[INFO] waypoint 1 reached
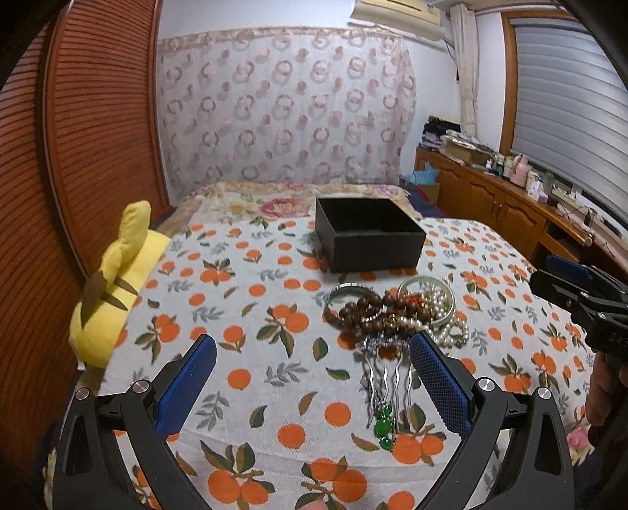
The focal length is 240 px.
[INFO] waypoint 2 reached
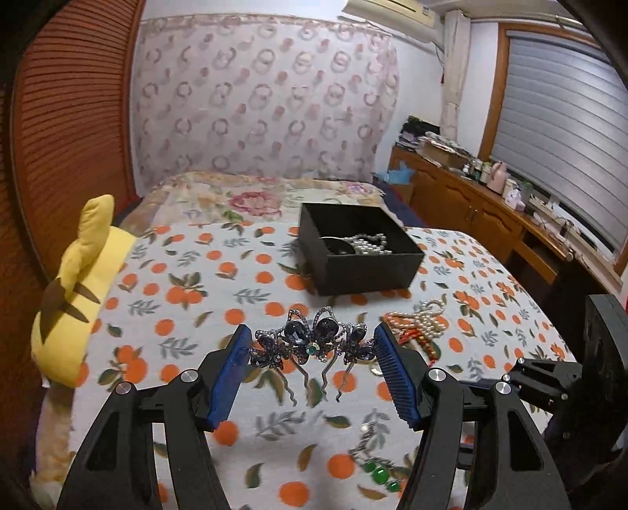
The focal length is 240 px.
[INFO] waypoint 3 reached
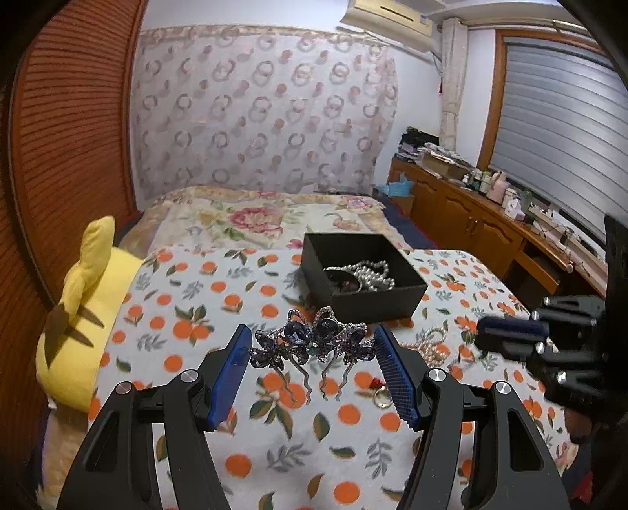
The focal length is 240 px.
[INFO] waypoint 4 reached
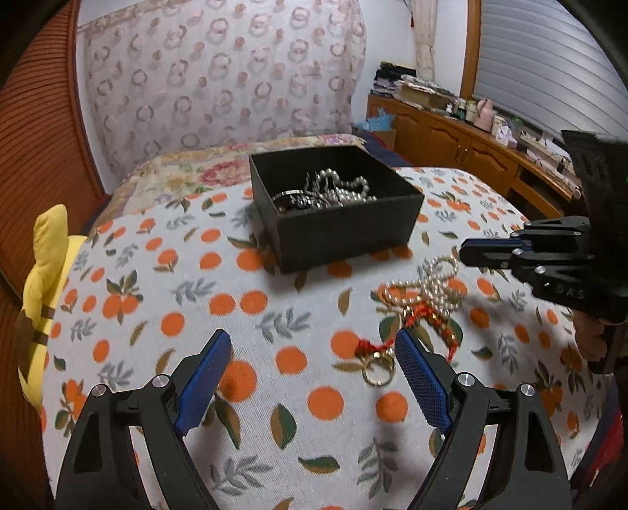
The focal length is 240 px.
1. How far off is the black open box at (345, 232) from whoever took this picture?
0.180 meters
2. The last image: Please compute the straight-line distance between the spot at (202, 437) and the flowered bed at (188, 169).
1.176 meters
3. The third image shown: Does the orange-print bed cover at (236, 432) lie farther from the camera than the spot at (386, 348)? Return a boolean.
True
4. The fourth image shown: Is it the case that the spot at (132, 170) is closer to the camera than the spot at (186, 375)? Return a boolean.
False
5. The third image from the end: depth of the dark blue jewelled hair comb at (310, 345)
0.113 meters
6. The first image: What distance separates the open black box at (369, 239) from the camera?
0.282 meters
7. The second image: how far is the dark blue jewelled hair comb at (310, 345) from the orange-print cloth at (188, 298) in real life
0.179 meters
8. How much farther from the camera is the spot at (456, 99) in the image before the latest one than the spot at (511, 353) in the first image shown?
1.305 meters
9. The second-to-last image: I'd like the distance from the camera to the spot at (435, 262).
0.436 meters
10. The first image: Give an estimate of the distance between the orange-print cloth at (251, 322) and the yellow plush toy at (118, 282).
0.391 meters
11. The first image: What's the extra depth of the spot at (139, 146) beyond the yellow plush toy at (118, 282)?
0.388 meters
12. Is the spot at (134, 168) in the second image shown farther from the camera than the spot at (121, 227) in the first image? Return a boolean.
True
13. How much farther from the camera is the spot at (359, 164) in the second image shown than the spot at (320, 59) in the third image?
0.656 meters
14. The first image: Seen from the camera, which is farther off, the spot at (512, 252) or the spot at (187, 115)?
The spot at (187, 115)
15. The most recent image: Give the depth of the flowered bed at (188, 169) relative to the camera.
0.983 meters
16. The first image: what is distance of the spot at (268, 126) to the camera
1.778 meters
